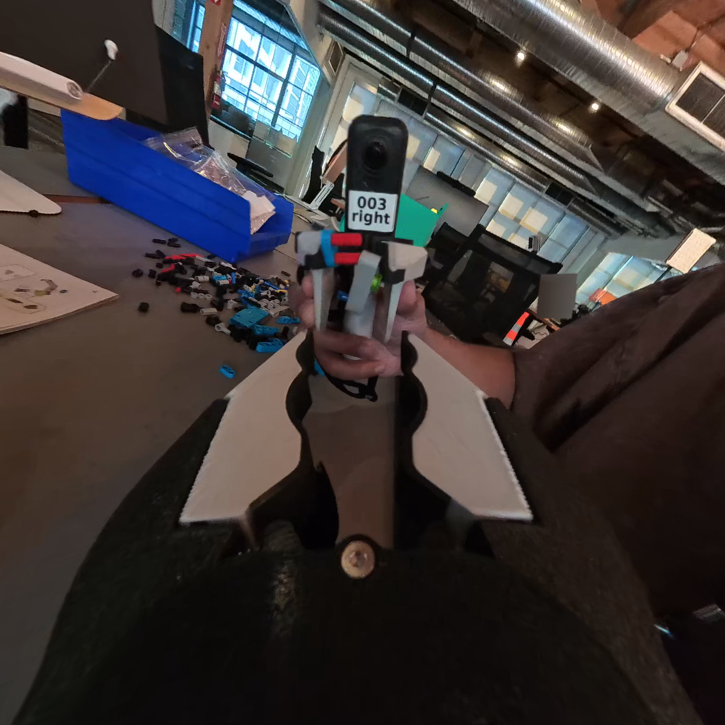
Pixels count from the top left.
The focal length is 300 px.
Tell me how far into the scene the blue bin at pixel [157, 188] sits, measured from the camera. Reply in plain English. Around 44.6 cm.
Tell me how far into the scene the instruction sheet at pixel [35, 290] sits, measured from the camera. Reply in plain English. Around 24.8 cm.
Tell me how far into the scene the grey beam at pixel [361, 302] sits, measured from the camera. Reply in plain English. Around 13.4 cm.
